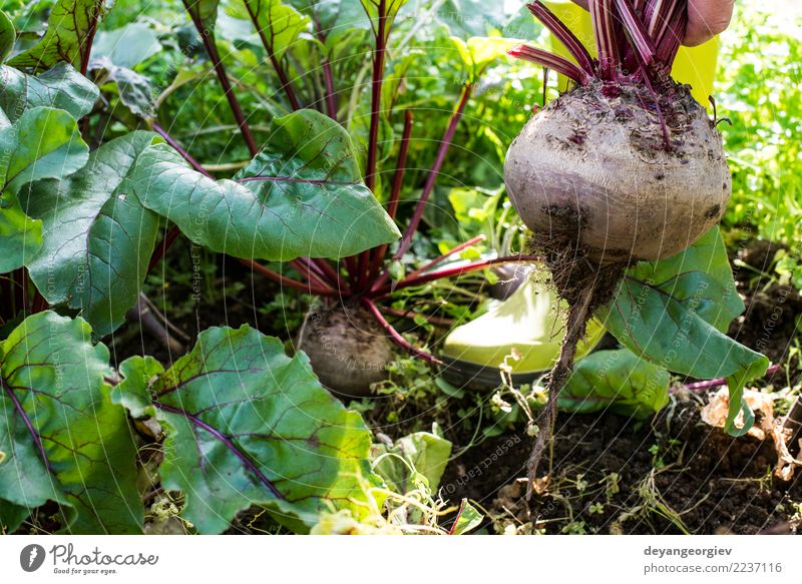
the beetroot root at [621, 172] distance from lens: 618mm
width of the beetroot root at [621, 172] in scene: 118mm
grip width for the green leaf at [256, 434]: 102mm
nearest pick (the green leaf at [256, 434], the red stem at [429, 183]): the green leaf
